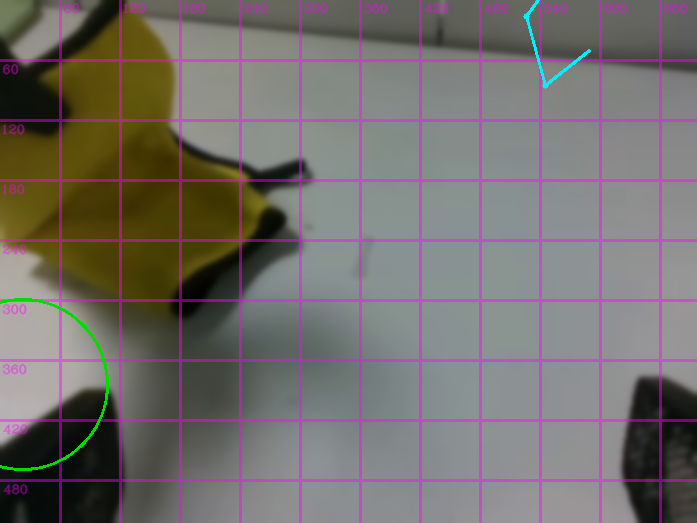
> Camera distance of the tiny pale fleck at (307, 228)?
506 mm
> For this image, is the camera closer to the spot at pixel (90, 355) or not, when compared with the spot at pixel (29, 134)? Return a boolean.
False
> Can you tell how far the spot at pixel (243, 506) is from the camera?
370 mm
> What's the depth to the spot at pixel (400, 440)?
391 mm
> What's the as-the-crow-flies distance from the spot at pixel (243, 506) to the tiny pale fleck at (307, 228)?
214 mm
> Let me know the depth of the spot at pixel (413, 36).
662 mm
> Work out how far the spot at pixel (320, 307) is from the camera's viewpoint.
456 mm
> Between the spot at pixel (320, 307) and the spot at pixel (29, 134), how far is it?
212 mm
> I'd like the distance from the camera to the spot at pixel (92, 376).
430 mm
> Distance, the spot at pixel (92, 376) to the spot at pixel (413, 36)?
446 mm
